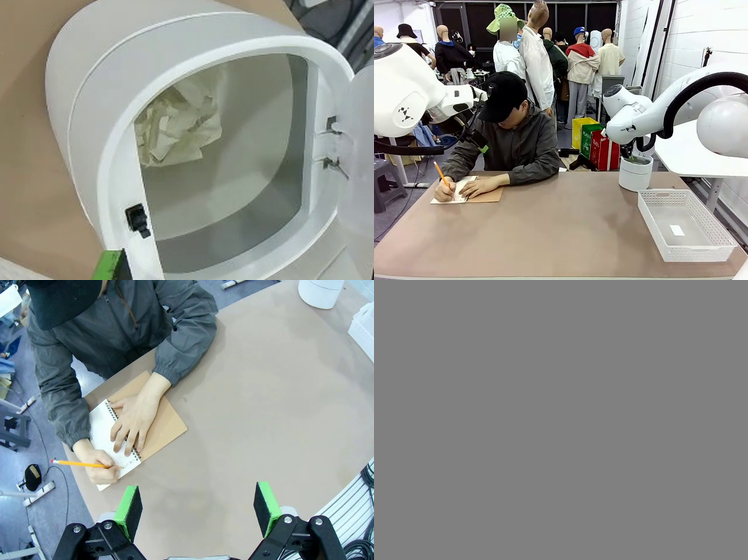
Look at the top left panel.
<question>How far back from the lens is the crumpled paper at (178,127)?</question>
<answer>28.7cm</answer>
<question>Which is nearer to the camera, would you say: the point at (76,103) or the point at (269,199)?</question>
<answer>the point at (76,103)</answer>
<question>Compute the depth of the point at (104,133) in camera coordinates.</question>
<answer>14.9cm</answer>
